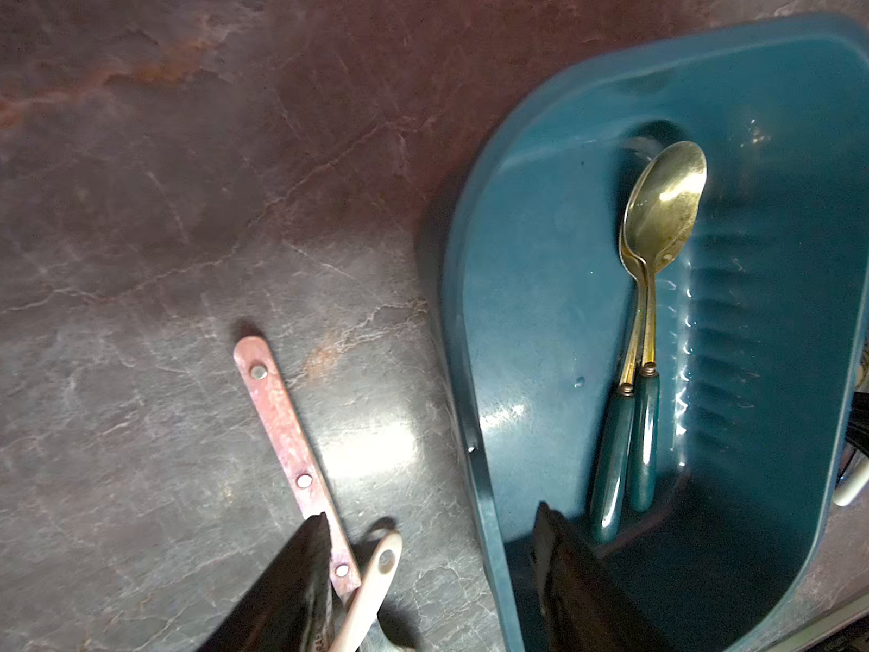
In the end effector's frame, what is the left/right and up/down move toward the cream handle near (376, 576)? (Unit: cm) left 2.6 cm / down 8.2 cm
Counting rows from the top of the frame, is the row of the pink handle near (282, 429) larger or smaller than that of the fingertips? smaller
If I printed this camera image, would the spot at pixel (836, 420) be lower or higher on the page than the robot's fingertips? higher
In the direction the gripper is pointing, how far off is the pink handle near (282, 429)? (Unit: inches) 1.7 in
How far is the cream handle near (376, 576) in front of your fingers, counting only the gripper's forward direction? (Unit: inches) 1.5 in
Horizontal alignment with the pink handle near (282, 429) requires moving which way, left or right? left
